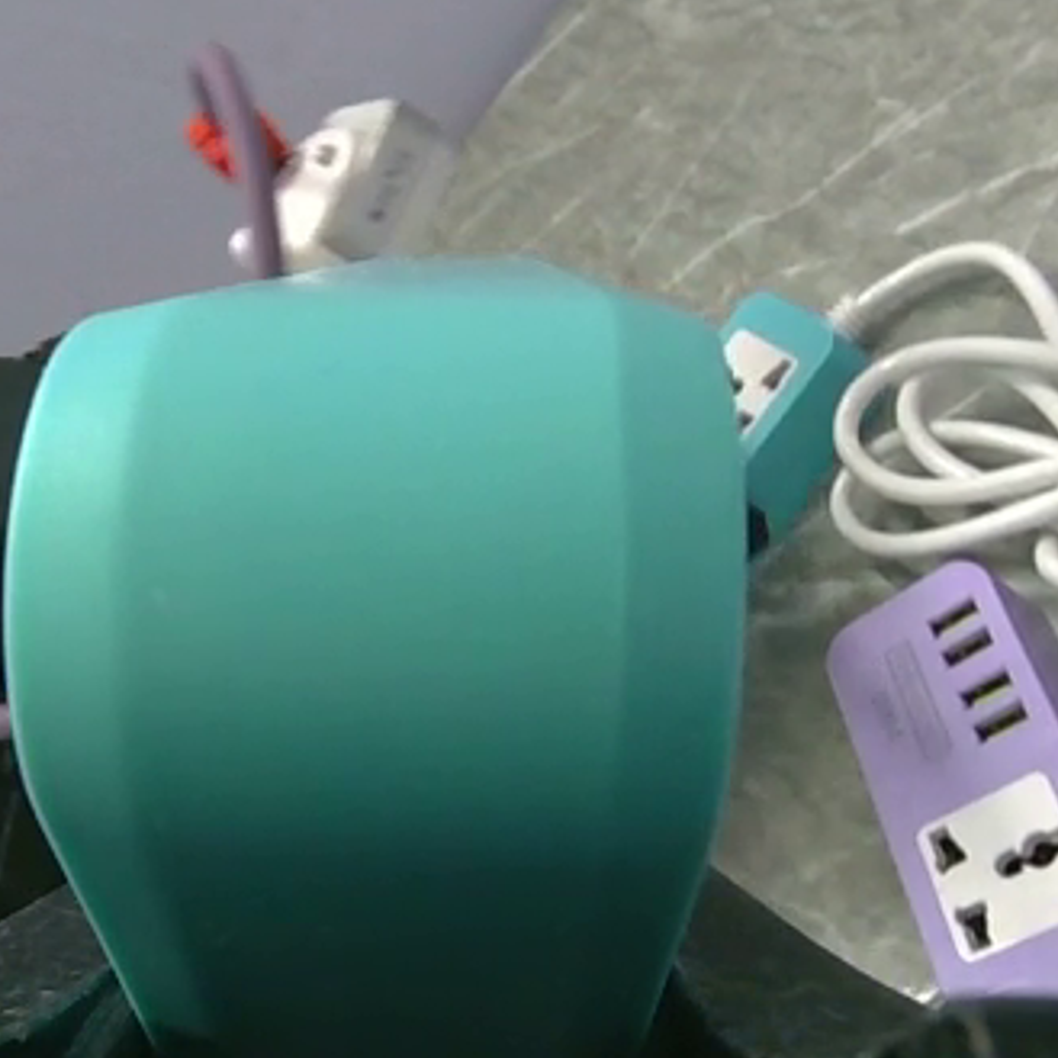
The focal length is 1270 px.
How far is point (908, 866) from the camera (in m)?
0.101
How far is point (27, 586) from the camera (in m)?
0.069
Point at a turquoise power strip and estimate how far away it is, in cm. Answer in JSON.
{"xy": [377, 564], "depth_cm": 6.8}
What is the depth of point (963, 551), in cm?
35.2
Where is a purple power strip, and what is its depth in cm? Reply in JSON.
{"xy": [1001, 921], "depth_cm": 8.9}
